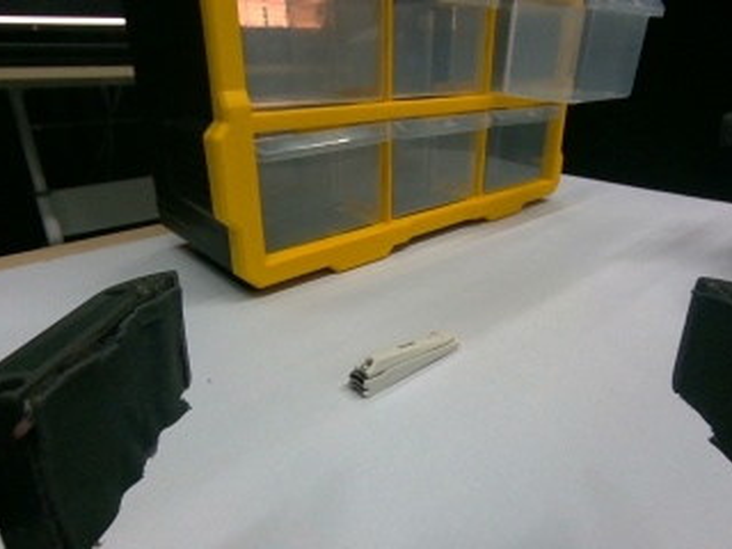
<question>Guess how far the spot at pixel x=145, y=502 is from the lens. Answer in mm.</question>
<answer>Approximately 190 millimetres.</answer>
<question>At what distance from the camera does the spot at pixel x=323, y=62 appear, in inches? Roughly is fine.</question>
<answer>13 inches or so.</answer>
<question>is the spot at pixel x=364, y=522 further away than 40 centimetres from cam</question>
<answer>No</answer>
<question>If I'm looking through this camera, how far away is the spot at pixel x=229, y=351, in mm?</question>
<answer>Its depth is about 286 millimetres.</answer>
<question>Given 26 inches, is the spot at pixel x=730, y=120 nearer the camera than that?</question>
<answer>Yes</answer>
